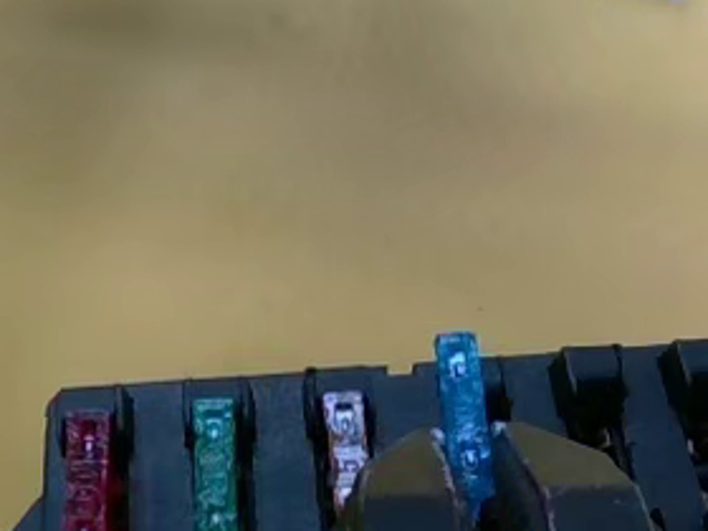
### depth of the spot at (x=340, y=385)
13.0 cm

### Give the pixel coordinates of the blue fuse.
(x=458, y=398)

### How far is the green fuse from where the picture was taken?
11.9 cm

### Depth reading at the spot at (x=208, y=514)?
11.7 cm

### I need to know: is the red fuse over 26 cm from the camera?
no

